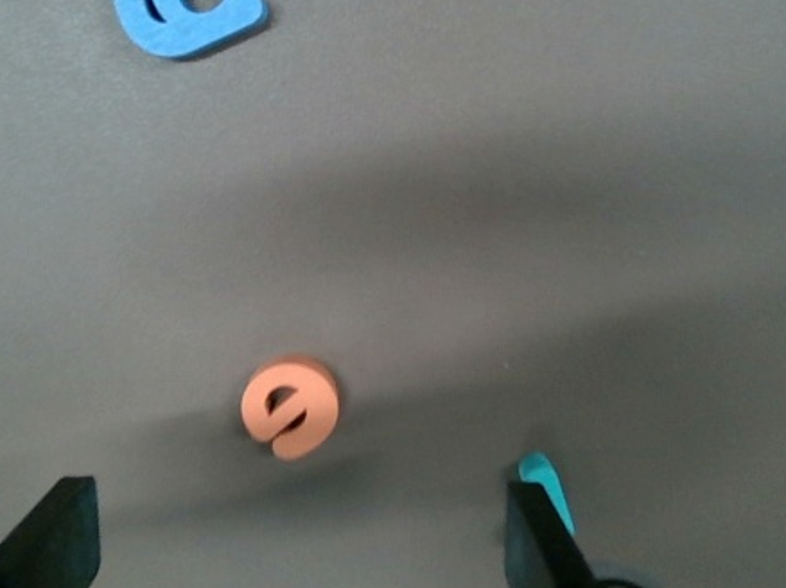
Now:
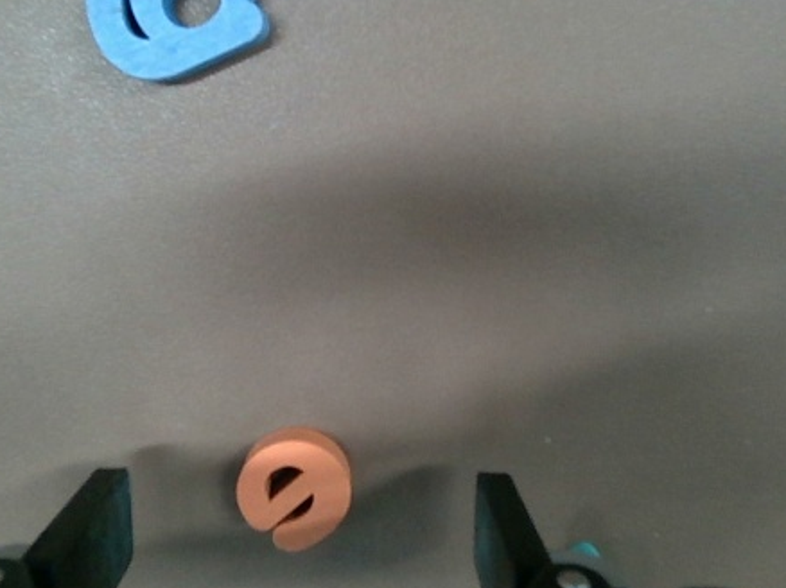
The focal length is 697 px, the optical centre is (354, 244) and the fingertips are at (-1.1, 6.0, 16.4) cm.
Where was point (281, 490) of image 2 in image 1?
[279, 406]
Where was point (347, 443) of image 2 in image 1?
[339, 372]
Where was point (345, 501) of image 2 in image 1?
[333, 416]
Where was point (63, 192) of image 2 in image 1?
[92, 154]
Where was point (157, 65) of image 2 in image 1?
[172, 44]
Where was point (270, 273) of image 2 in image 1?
[271, 228]
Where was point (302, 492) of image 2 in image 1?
[297, 408]
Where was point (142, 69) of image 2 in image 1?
[160, 47]
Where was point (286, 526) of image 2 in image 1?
[283, 437]
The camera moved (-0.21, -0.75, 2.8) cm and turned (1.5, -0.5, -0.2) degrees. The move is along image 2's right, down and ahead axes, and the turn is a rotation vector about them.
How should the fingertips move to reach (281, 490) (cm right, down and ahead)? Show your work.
In image 1: (279, 406)
Lens distortion: small
Corrected for the turn = (279, 406) rotated by (-1.5, 0.5, 0.2) degrees = (284, 425)
Parallax in y = 425 - 490 = -65 px
Pixels from centre = 425 - 244 = 181 px
Depth = (focal length * move down - pixels from centre * move ahead) / parallax = (697 * (-0.75) - 181 * 2.8) / (-65) = (-522.75 - 506.8) / (-65) = -1029.55 / (-65) = 15.8 cm
Right of the camera = (x - centre x) * depth / focal length = (281 - 354) * 15.8 / 697 = -1.7 cm
Down from the camera = (y - centre y) * depth / focal length = (490 - 244) * 15.8 / 697 = 5.6 cm
Offset = (right, down, depth) - fingertips = (-1.7, 5.6, 15.8) - (-1.1, 6.0, 16.4) = (-0.6, -0.4, -0.6) cm
Between the fingers? yes
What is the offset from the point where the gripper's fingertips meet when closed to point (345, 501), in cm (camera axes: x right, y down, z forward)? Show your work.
In image 1: (333, 416)
Lens distortion: small
Corrected for the turn = (333, 416) rotated by (-1.5, 0.5, 0.2) degrees = (338, 435)
Parallax in y = 435 - 501 = -66 px
Pixels from centre = 435 - 244 = 191 px
Depth = (focal length * move down - pixels from centre * move ahead) / parallax = (697 * (-0.75) - 191 * 2.8) / (-66) = (-522.75 - 534.8) / (-66) = -1057.55 / (-66) = 16.0 cm
Right of the camera = (x - centre x) * depth / focal length = (345 - 354) * 16.0 / 697 = -0.2 cm
Down from the camera = (y - centre y) * depth / focal length = (501 - 244) * 16.0 / 697 = 5.9 cm
Offset = (right, down, depth) - fingertips = (-0.2, 5.9, 16.0) - (-1.1, 6.0, 16.4) = (0.9, -0.1, -0.4) cm
Between the fingers? yes
